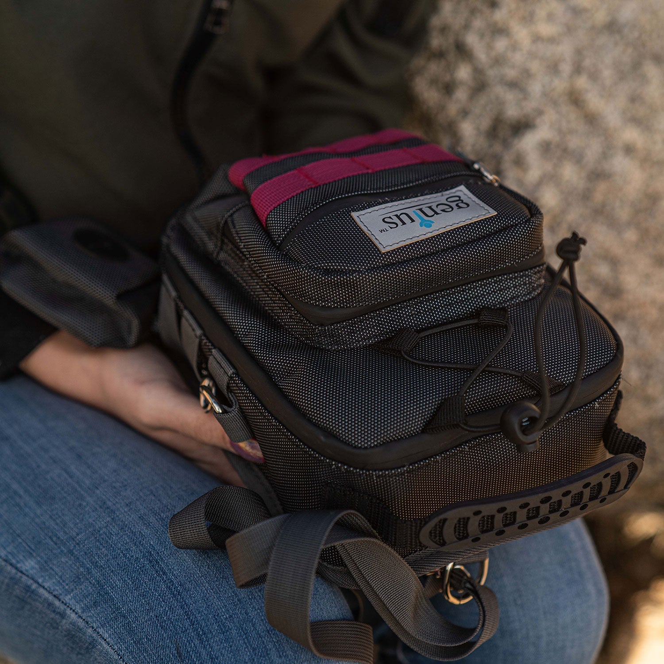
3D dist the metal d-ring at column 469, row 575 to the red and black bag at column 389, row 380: 10.9 cm.
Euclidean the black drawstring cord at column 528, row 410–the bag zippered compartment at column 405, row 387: 4.9 cm.
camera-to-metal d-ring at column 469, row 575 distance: 37.8 cm.
